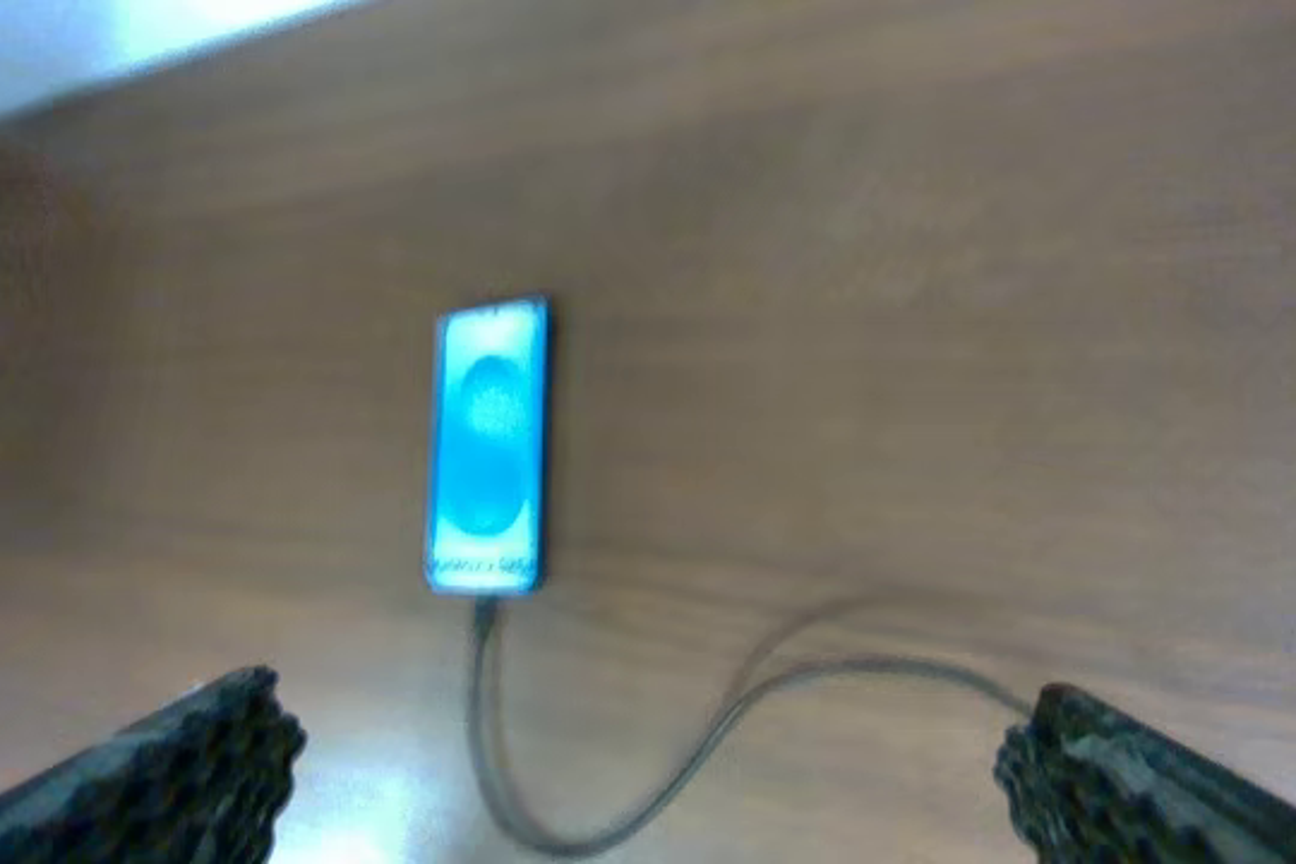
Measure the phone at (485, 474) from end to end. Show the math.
Physical size ≈ 15.7 cm
Edge pixels: (481, 591), (493, 305)
Size in the image = √((493 - 481)² + (591 - 305)²) = 286 px
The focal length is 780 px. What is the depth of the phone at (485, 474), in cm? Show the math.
Depth = focal length × physical size / size in the image = 780 × 15.7 / 286 = 42.8 cm
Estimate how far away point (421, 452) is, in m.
0.46
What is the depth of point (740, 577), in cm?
36.3
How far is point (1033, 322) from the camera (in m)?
0.32
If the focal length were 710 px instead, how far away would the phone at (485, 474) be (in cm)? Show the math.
Depth = focal length × physical size / size in the image = 710 × 15.7 / 286 = 39.0 cm
